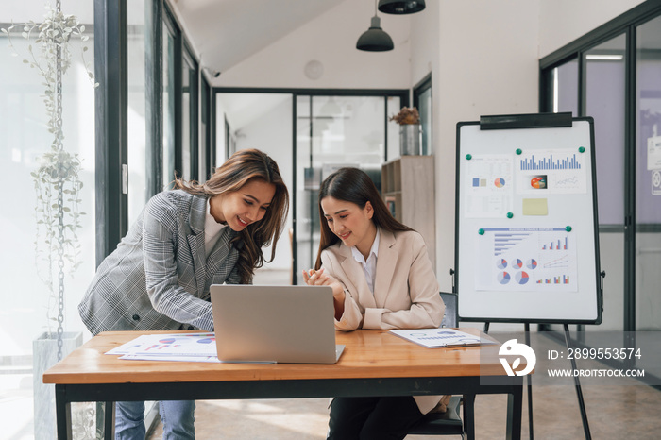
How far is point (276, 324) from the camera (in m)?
1.47
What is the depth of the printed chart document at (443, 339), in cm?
179.1
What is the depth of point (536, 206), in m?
2.79
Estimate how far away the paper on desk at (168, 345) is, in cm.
167.8
